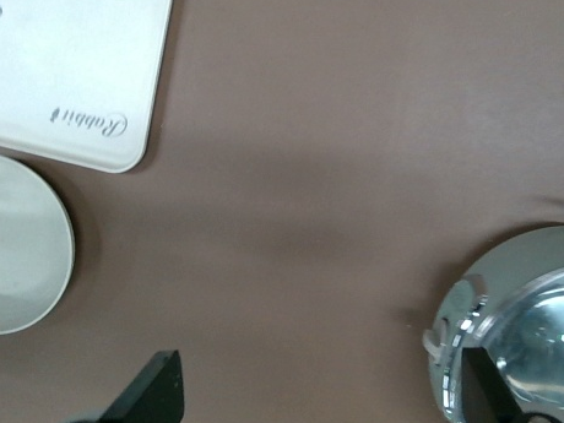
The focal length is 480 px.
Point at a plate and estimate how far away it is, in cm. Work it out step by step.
Pixel: (14, 262)
Opposite edges: (16, 161), (16, 331)
Size in the image = 331 - 161 = 170 px
Real size: about 18.6 cm
Distance from the camera = focal length * real size / size in the image = 480 * 18.6 / 170 = 52.5 cm
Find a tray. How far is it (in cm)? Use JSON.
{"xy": [57, 49], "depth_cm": 50.2}
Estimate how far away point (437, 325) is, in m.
0.425
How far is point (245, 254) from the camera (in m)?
0.506
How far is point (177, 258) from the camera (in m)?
0.514
